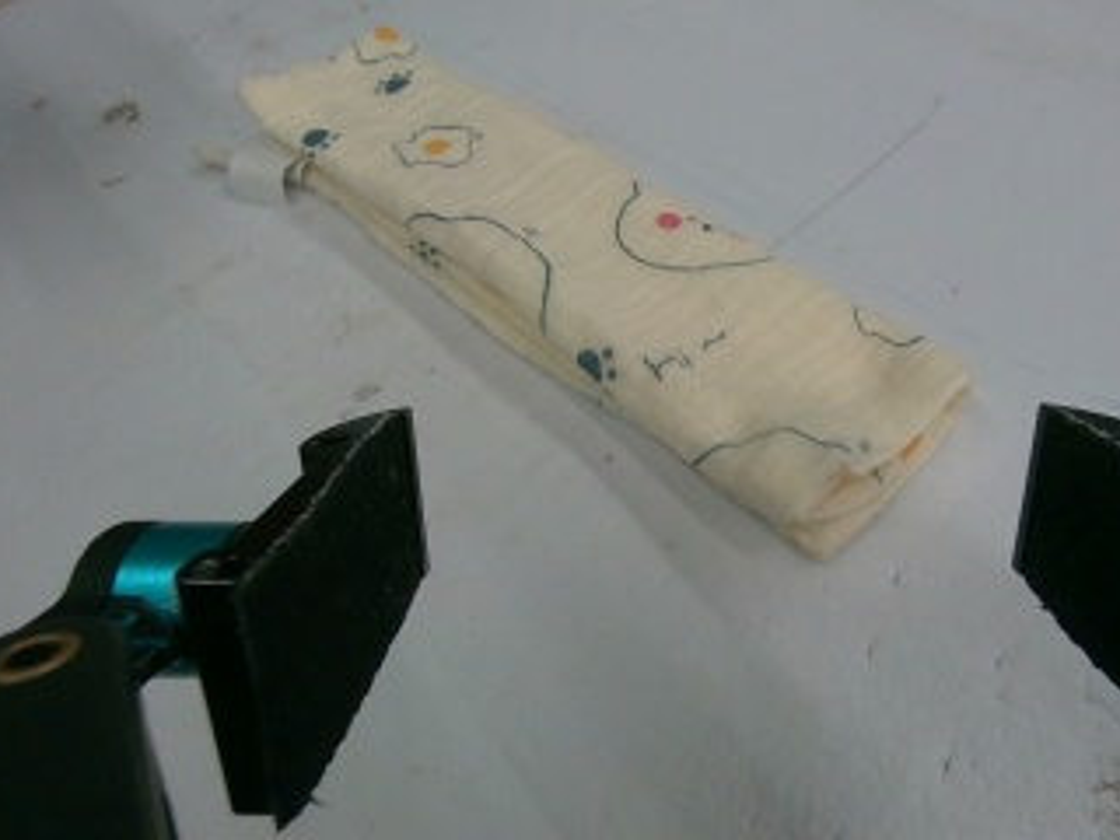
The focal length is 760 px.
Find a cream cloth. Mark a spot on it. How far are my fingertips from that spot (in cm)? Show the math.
Where the fingertips would meet: at (699, 463), depth ≈ 11.2 cm
Cream cloth: at (785, 390), depth ≈ 19.5 cm
Ahead = object depth − fingertip depth = 19.5 − 11.2 = 8.3 cm
Right of the fingertips ≈ 2.9 cm
Down from the fingertips ≈ -1.4 cm
Distance = √(ahead² + right² + down²) = √(8.3² + 2.9² + (-1.4)²) = 8.9 cm
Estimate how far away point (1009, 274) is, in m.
0.235
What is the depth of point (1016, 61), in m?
0.297
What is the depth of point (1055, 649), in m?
0.170
